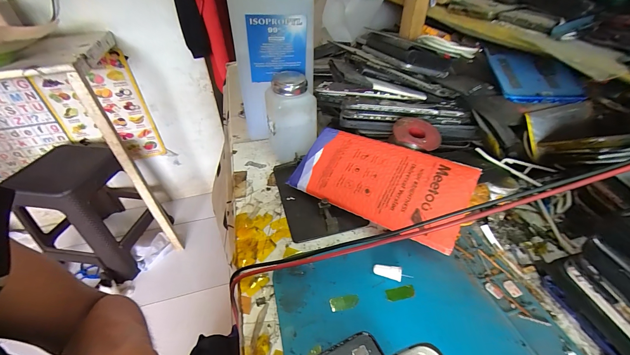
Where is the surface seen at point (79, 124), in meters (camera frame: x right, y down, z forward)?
(-1.056, -0.238, 1.218)

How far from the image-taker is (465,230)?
26.7cm

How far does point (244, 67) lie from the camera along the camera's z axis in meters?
0.348

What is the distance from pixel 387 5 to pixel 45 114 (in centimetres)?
145.5

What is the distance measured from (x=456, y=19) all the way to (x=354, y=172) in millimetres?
249

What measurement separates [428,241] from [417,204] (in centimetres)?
3.4

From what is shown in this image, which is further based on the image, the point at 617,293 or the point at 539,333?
the point at 539,333

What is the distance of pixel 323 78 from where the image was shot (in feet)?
1.456

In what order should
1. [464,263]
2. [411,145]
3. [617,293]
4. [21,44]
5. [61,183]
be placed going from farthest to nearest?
[61,183]
[21,44]
[411,145]
[464,263]
[617,293]

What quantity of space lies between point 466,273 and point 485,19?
280 mm

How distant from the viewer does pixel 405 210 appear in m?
0.246

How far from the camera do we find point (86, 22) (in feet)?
3.476

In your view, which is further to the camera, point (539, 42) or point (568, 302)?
point (539, 42)

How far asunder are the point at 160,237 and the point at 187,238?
156 mm

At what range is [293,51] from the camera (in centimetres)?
31.6

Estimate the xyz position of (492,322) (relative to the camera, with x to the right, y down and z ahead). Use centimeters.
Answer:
(13.2, 10.8, 20.2)

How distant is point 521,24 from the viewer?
277mm

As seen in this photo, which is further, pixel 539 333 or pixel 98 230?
pixel 98 230

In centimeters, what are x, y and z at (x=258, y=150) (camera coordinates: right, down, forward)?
(-7.8, -3.7, 37.3)

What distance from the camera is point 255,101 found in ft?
1.175

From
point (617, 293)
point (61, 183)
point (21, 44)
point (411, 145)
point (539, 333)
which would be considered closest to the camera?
point (617, 293)

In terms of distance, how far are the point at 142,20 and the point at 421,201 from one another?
4.348 feet

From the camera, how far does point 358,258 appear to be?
24.0 centimetres
